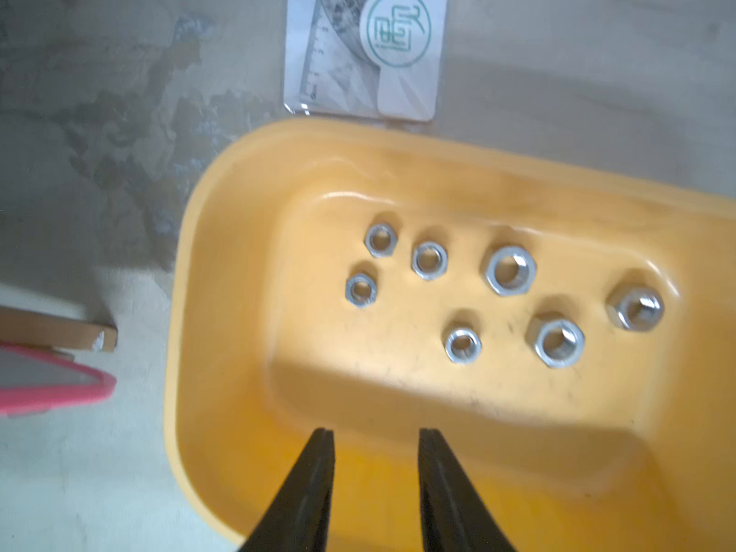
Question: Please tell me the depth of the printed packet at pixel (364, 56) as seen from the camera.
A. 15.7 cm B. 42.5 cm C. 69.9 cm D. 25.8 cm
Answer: A

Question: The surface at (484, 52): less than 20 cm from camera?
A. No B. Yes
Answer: B

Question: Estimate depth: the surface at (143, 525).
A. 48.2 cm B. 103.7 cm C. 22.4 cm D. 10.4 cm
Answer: C

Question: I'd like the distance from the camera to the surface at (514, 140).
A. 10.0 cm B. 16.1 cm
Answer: B

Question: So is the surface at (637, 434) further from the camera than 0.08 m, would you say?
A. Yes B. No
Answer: A

